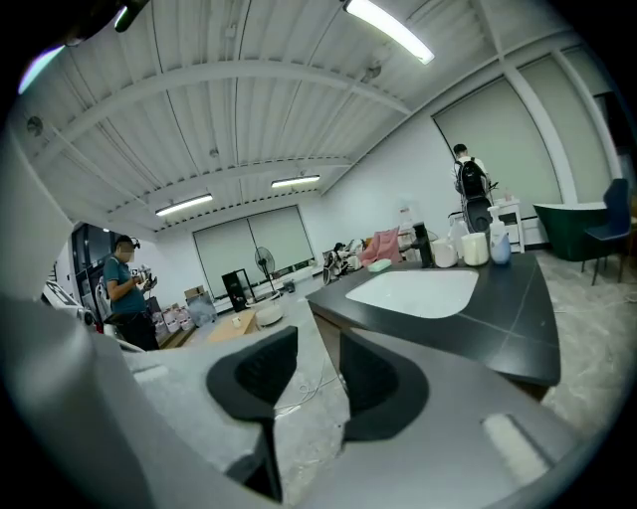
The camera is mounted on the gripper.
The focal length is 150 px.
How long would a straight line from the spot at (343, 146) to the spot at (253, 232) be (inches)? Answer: 135.2
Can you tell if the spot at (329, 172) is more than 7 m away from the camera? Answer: no
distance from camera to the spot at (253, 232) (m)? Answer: 4.356
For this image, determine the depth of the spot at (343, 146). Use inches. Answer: 114.7
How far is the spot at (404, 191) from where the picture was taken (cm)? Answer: 271.6
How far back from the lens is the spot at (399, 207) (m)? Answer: 2.921
